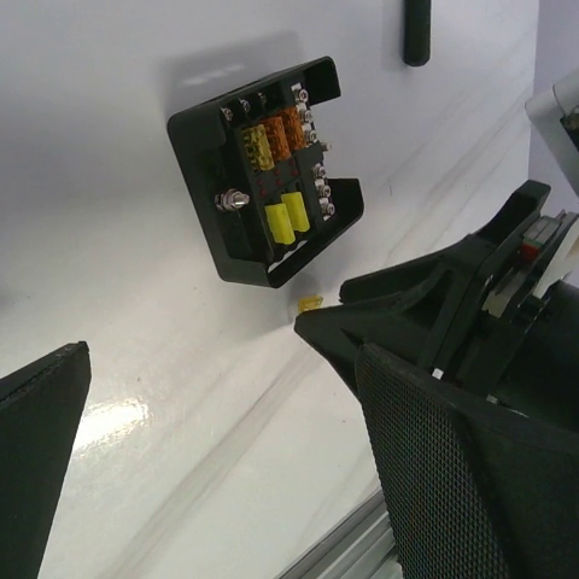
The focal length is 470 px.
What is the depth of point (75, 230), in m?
0.18
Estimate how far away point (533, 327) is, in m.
0.18
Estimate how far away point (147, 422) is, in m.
0.22
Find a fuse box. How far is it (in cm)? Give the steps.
Location: (265, 169)
Opposite edges: (246, 85), (308, 262)
Span in pixels = sqrt((308 - 246)^2 + (262 - 85)^2) = 188 px
True span: about 8.6 cm
Distance from the camera = focal length * true span / span in pixels = 470 * 8.6 / 188 = 21.5 cm
